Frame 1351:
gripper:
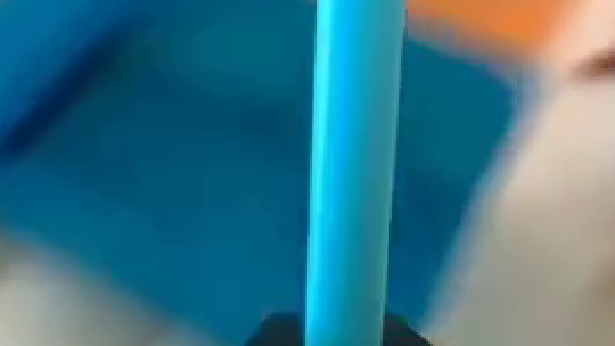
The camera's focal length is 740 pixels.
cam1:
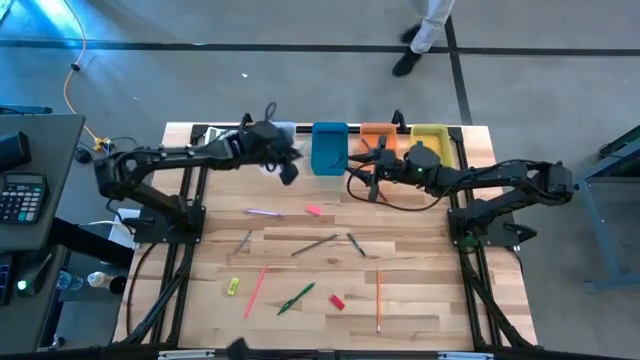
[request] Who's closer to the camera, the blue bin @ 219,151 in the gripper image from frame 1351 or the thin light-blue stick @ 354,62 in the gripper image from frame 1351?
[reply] The thin light-blue stick
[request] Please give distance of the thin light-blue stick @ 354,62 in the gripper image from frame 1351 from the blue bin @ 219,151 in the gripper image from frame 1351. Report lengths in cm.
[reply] 23.7cm
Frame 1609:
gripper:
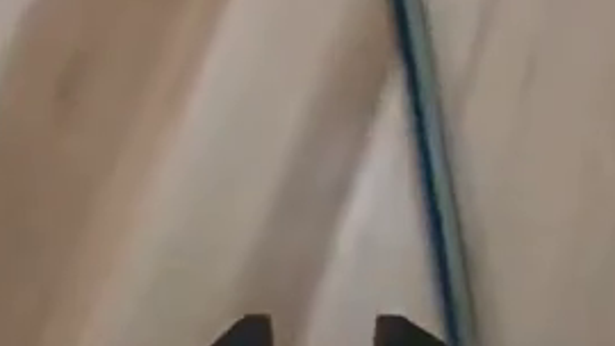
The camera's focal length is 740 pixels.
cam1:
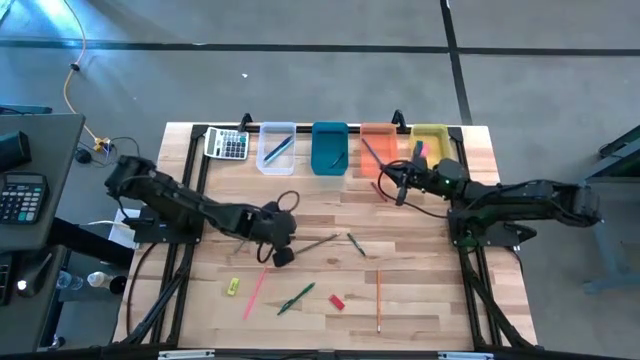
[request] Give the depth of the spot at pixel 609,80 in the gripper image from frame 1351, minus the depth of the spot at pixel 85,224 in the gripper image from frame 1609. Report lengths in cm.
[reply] 18.8cm
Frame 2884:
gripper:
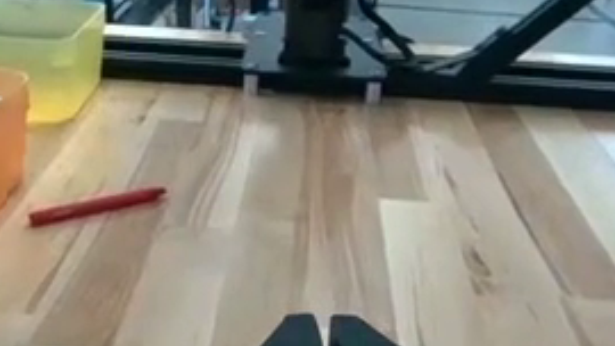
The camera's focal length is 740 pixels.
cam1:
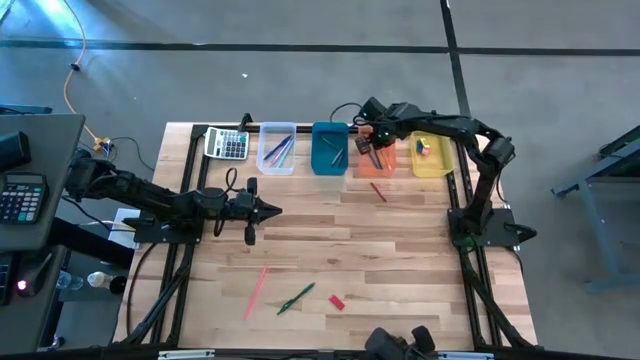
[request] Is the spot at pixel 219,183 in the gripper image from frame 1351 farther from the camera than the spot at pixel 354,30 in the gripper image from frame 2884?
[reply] Nope
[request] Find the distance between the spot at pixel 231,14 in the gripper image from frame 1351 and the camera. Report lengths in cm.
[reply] 30.8cm
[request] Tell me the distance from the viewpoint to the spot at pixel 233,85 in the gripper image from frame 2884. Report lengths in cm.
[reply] 66.8cm
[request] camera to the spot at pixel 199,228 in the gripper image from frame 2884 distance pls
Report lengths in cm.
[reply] 43.2cm
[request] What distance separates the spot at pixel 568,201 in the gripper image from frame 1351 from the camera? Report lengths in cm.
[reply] 31.1cm
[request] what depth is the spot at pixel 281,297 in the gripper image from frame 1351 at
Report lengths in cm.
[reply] 27.6cm
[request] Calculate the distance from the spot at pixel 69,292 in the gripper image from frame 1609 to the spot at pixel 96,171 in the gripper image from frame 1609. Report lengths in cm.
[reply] 2.8cm
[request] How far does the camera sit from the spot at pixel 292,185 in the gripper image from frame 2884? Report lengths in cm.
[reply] 49.2cm
